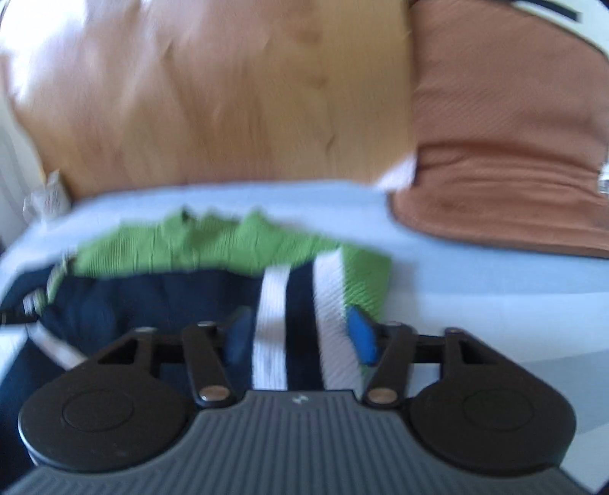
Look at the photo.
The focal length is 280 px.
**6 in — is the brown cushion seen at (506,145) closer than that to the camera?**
No

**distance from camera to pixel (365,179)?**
13.4 in from the camera.

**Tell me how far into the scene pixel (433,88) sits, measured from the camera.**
Roughly 9.5 in.

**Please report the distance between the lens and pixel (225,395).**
It's roughly 2.2 in from the lens.

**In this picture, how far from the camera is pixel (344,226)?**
Roughly 10.8 in from the viewpoint.

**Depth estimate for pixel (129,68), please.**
About 11.3 in.

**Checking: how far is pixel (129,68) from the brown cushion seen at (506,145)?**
Roughly 19.8 in.

